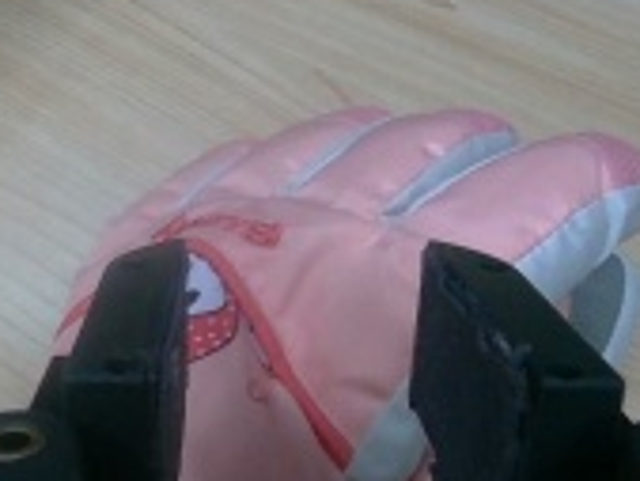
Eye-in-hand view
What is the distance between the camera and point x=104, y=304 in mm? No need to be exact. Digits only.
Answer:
86
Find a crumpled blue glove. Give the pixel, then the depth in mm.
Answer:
No crumpled blue glove visible
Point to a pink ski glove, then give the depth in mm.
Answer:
x=312, y=391, 132 mm
